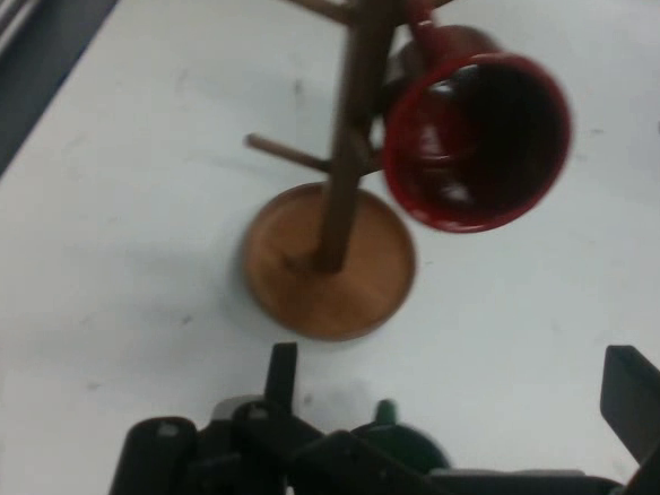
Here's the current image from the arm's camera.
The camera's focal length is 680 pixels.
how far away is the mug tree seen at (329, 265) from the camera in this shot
56.6 centimeters

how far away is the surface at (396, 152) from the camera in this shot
36.4 centimeters

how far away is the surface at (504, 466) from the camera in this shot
51.6 centimeters

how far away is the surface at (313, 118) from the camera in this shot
67.6 centimeters

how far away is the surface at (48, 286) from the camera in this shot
56.2 centimeters

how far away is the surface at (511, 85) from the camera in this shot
39.4 centimeters

